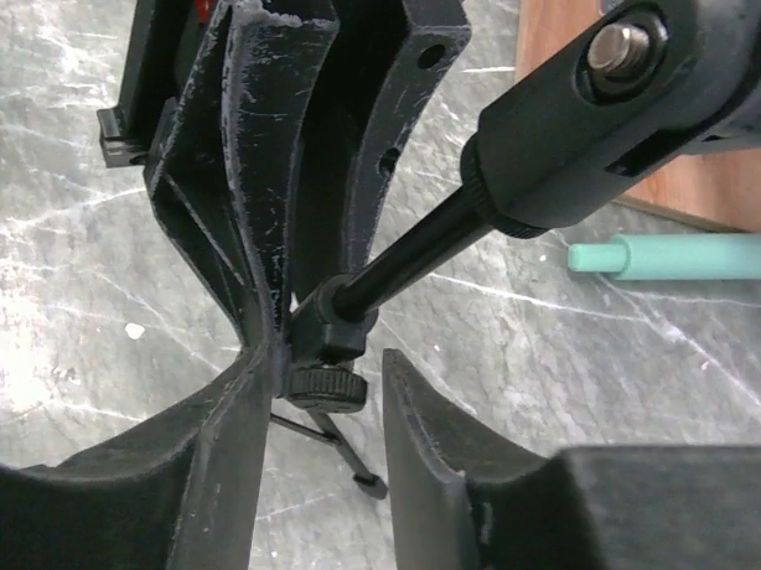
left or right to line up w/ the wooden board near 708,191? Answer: Looks like right.
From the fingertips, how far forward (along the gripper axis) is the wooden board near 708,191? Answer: Close to 250 millimetres.
